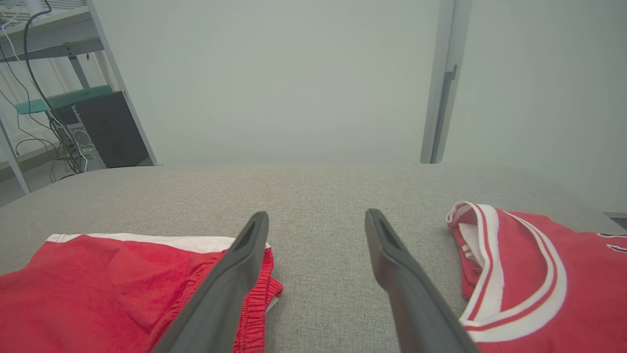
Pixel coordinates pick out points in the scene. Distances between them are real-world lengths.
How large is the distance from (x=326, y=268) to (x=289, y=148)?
61.2 cm

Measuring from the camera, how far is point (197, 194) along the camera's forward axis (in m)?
0.39

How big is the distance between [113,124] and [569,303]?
1.59 m

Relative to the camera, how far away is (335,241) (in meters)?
0.27

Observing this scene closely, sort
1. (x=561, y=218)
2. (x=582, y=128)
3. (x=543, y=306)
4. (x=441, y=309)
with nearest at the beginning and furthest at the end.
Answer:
(x=441, y=309) < (x=543, y=306) < (x=561, y=218) < (x=582, y=128)

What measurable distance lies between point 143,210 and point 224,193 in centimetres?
11.8

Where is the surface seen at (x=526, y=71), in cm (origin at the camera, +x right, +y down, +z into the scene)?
(53.8, -31.1, 58.3)

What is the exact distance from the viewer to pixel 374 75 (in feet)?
2.15

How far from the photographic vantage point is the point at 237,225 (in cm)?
31.2

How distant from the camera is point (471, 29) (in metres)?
0.57

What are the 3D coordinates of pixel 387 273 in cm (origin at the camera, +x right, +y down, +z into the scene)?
(2.5, 2.6, 8.1)

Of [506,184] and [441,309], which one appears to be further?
[506,184]

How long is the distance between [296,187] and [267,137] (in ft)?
1.49

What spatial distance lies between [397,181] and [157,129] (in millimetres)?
813

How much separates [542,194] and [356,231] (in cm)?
24.0

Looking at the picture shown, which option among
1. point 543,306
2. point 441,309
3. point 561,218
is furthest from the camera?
point 561,218

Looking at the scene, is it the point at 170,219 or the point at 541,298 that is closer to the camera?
the point at 541,298

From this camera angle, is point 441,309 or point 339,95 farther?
point 339,95

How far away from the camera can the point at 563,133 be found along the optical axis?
63.1 cm

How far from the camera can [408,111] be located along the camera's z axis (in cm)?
68.9

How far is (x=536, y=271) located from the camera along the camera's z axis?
179 millimetres

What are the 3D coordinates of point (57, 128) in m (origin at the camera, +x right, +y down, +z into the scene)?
(-1.140, -0.297, 1.026)

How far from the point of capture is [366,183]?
0.37 meters
